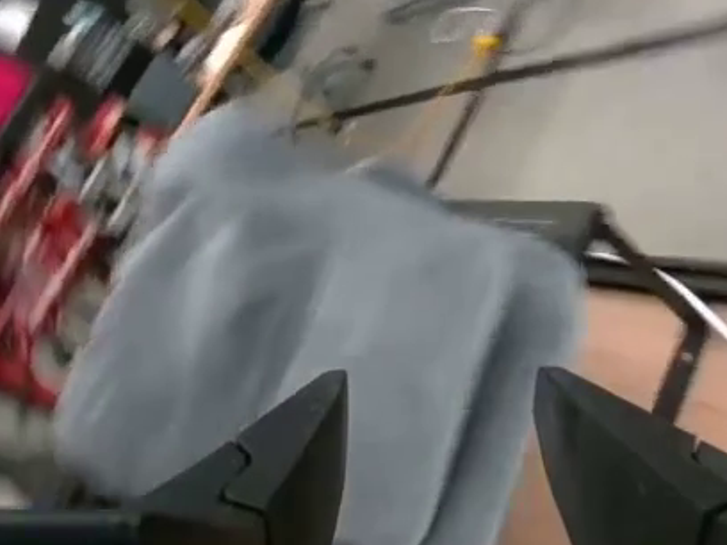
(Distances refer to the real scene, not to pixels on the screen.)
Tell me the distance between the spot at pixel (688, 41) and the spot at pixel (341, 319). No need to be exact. Looks like 181 cm.
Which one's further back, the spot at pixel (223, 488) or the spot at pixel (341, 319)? Looks like the spot at pixel (341, 319).
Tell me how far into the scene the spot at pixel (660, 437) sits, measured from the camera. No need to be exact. The depth is 7 cm.
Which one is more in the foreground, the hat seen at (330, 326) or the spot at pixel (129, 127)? Going with the hat seen at (330, 326).
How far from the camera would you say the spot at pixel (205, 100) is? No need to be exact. Maybe 223 cm.
